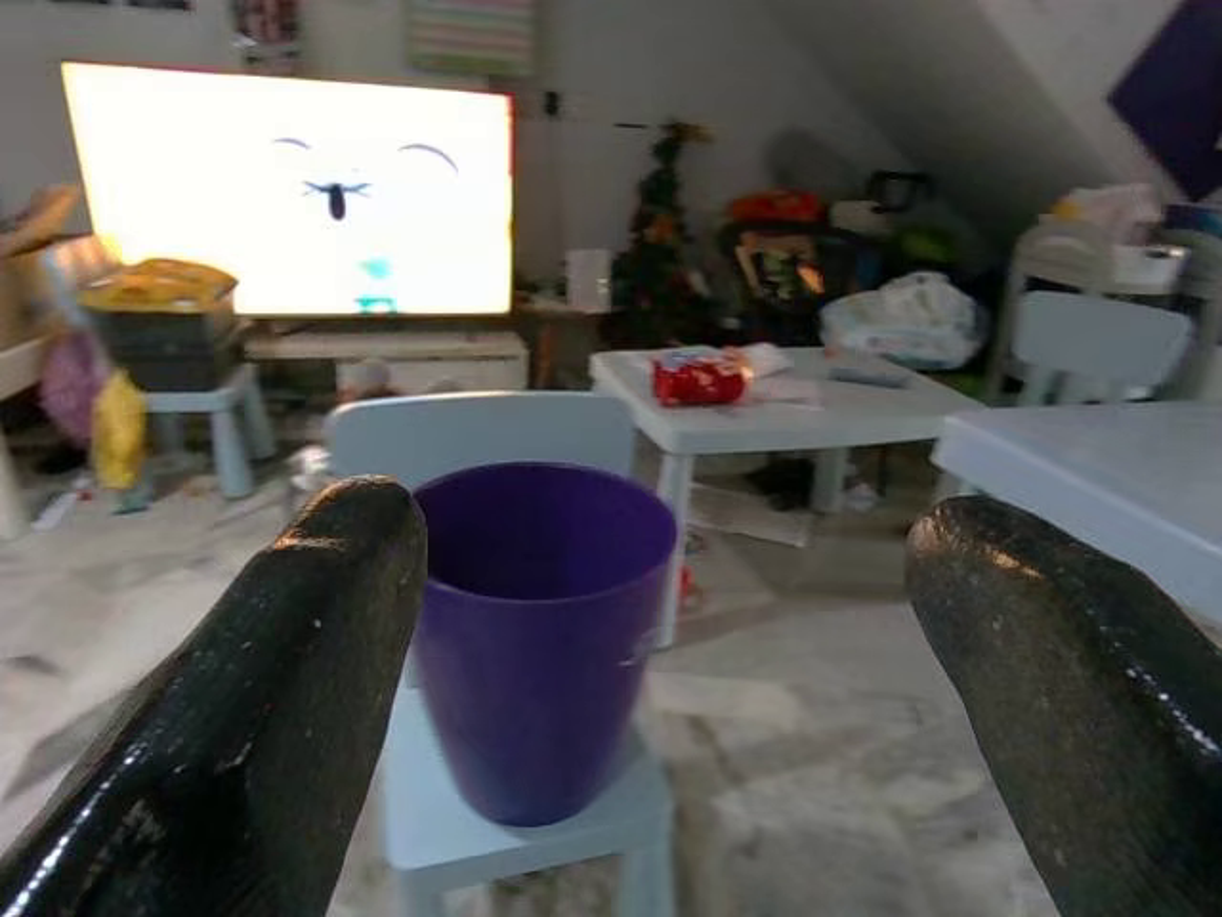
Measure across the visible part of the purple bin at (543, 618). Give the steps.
True span ≈ 37.0 cm
Edges: (538, 824), (547, 465)
Apparent span = √((547 - 538)² + (824 - 465)²) = 359 px
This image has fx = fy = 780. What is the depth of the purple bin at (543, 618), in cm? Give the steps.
Distance = focal length × true span / apparent span = 780 × 37.0 / 359 = 80.4 cm
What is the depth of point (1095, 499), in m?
0.506
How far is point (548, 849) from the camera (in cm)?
78.9
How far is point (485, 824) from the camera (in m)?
0.786
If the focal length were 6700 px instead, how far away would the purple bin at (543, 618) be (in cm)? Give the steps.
Distance = focal length × true span / apparent span = 6700 × 37.0 / 359 = 690.5 cm
